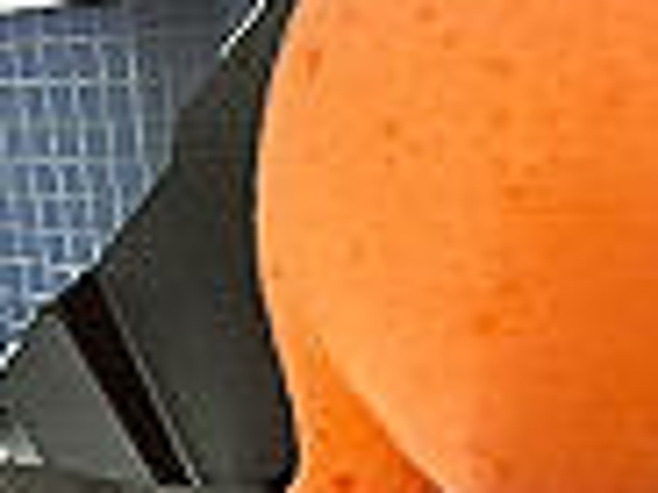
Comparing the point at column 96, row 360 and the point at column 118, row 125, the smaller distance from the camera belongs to the point at column 96, row 360.
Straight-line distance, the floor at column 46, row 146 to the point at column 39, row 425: 19 in.
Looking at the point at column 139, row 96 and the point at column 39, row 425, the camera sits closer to the point at column 39, row 425.
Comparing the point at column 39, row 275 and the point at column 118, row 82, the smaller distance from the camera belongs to the point at column 118, row 82.
